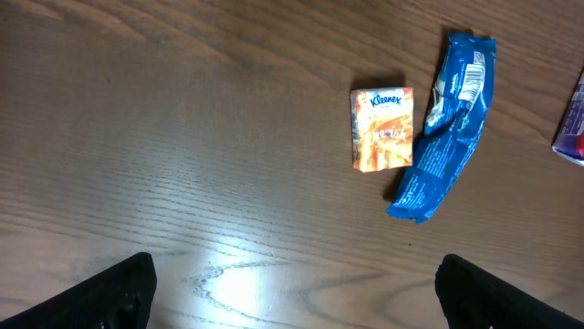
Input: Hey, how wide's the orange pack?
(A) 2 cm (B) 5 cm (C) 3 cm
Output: B
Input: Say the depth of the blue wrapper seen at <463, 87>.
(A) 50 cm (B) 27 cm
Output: B
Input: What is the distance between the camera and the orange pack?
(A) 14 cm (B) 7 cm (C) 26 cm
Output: C
